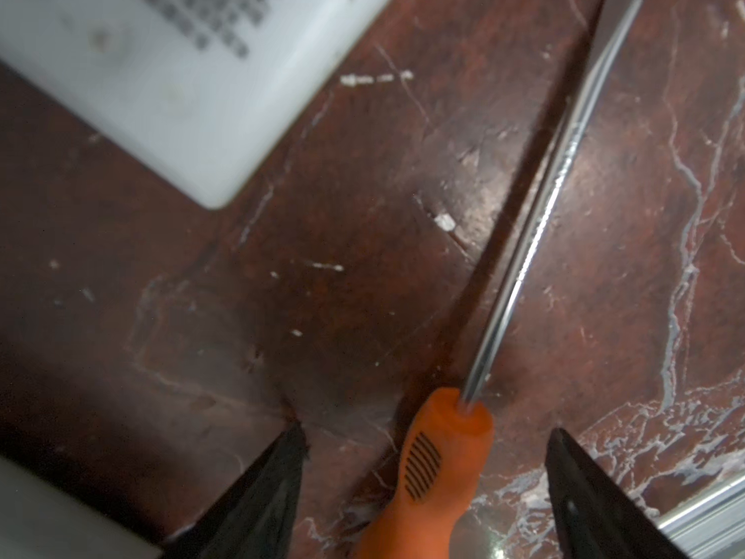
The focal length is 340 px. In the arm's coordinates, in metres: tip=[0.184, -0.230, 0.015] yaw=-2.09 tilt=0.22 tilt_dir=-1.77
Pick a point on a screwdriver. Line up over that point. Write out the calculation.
Screwdriver: at (532, 237)
Spot straight below the gripper: (420, 452)
Gap right in the picture ≈ 0.026 m
Gap up in the picture ≈ 0.057 m
Picture right, in the arm's axes = (cos(yaw), sin(yaw)) = (cos(-2.09), sin(-2.09)) = (-0.496, -0.868)
Picture up, in the arm's axes = (-sin(yaw), cos(yaw)) = (0.868, -0.496)
Move = gap right * picture right + gap up * picture up = 0.026 * (-0.496, -0.868) + 0.057 * (0.868, -0.496) = (0.037, -0.051) m
Target = tip + move = (0.184, -0.230) + (0.037, -0.051) = (0.221, -0.281) m
Distance to move = sqrt(0.037^2 + (-0.051)^2) = 0.063 m
Lined up before moving (within 0.02 m)? 0.063 >= 0.02, so no
